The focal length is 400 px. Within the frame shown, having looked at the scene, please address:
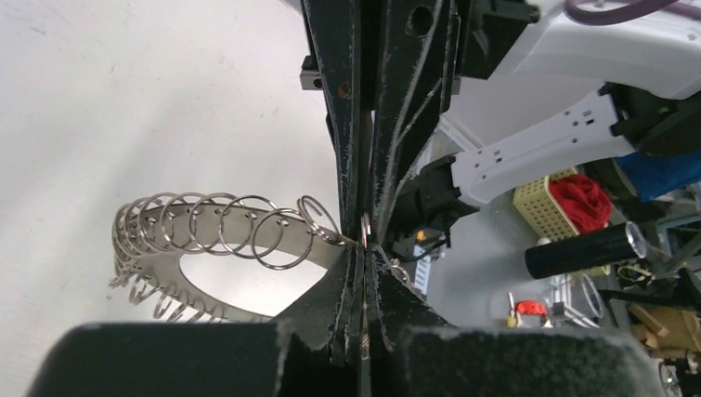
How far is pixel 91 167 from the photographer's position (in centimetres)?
40.0

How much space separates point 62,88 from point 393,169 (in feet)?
1.33

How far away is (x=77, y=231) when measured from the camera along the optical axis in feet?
1.23

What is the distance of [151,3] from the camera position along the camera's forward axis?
0.50 meters

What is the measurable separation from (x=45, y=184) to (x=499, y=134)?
29.76 inches

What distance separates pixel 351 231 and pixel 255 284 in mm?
336

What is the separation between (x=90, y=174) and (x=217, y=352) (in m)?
0.44

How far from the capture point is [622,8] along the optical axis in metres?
0.27

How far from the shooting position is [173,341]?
0.03 metres

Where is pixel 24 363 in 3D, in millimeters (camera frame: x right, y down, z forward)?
(-253, 129, 322)

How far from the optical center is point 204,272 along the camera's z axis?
1.412ft

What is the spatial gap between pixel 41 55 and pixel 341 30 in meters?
0.41

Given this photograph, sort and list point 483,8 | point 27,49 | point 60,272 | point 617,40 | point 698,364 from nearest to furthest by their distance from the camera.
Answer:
point 483,8 → point 617,40 → point 60,272 → point 27,49 → point 698,364

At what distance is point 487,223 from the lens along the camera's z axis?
79.7cm

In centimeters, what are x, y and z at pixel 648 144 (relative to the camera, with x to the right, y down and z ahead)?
(29.8, -5.4, 38.5)

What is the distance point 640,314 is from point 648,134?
3769mm

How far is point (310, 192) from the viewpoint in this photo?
0.55 m

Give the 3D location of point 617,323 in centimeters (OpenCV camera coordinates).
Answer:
(212.4, 98.7, 306.2)

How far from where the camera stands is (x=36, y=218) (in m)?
0.36

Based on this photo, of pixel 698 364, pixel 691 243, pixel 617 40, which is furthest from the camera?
pixel 691 243

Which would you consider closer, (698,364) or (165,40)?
(165,40)

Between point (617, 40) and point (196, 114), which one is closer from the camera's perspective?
point (617, 40)

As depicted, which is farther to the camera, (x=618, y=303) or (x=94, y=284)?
(x=618, y=303)
